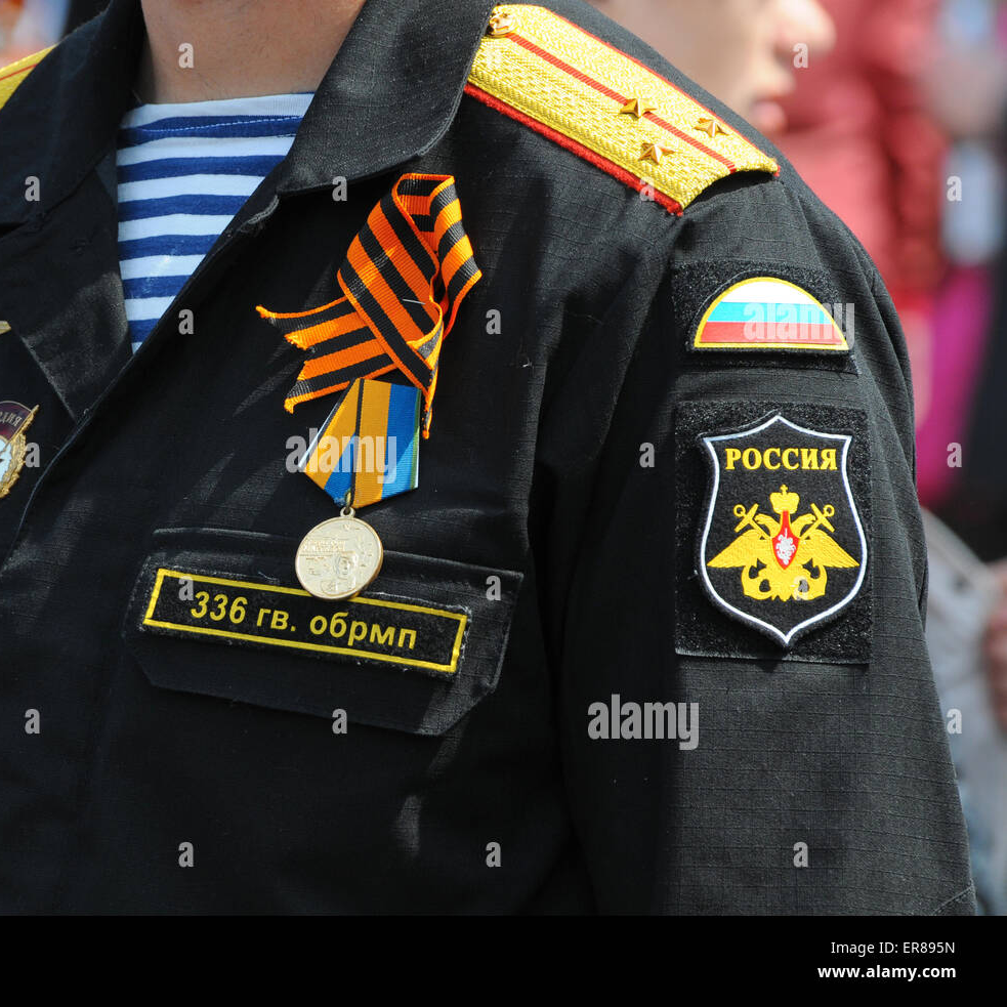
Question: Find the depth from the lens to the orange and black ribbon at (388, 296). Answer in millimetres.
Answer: 797mm or so.

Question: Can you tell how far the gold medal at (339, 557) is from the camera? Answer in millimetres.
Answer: It's about 777mm away.

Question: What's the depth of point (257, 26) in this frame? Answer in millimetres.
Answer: About 842mm.

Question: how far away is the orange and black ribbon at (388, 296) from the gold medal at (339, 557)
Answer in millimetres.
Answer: That's roughly 93mm.

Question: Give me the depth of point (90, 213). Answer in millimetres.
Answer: Approximately 874mm.

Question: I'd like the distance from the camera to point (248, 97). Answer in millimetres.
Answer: Roughly 860mm.

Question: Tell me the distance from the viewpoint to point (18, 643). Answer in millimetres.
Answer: Looks like 807mm.

